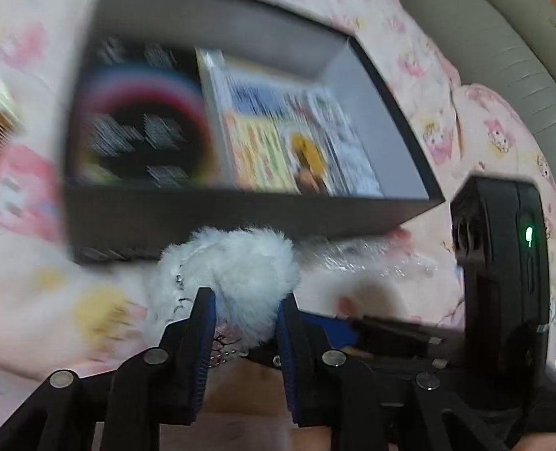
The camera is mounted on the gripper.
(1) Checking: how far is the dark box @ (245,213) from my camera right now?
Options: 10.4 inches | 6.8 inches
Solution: 6.8 inches
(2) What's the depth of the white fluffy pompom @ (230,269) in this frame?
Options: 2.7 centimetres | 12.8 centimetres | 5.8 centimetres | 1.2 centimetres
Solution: 12.8 centimetres
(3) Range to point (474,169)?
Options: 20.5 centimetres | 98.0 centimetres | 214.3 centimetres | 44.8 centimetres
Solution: 44.8 centimetres
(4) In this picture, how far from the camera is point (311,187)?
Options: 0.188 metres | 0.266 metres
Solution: 0.266 metres
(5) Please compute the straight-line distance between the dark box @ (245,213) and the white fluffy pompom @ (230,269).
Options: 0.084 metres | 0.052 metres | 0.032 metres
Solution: 0.052 metres
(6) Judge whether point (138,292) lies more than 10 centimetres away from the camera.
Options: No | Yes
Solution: Yes
